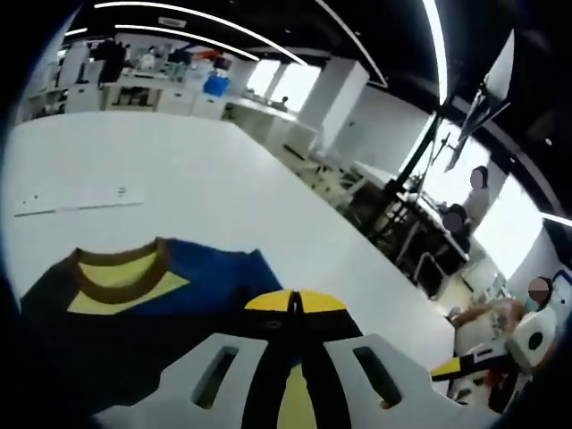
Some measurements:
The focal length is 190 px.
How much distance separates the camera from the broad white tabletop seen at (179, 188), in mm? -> about 281 mm
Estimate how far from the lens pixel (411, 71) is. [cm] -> about 224.9 cm
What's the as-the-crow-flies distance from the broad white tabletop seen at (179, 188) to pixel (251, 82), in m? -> about 6.265 m
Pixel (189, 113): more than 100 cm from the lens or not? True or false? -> true
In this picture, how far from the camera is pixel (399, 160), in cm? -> about 347.6 cm
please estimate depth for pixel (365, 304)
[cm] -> about 25.9 cm
